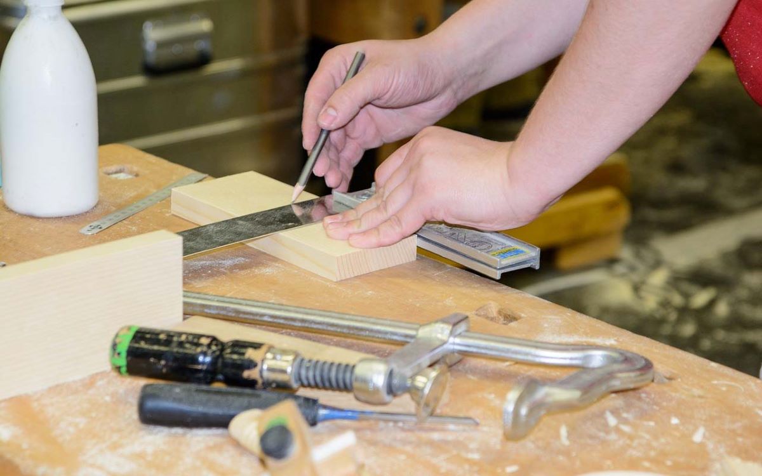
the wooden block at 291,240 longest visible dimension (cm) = 22
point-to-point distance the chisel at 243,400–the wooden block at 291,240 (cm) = 28
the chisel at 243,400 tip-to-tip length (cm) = 24
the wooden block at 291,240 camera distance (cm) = 129
